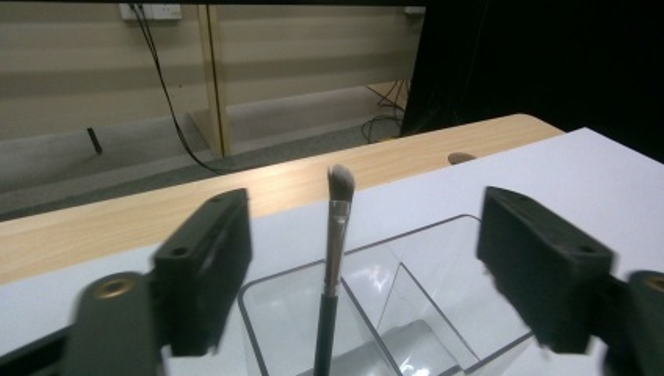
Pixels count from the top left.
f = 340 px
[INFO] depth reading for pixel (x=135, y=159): 1.46 m.
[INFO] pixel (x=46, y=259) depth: 0.27 m.
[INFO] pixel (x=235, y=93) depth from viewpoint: 1.41 m.
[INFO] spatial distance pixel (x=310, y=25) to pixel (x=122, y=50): 0.71 m.
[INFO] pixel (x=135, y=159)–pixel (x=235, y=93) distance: 0.53 m.
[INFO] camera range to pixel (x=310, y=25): 1.42 m.
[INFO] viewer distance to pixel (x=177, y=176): 1.41 m.
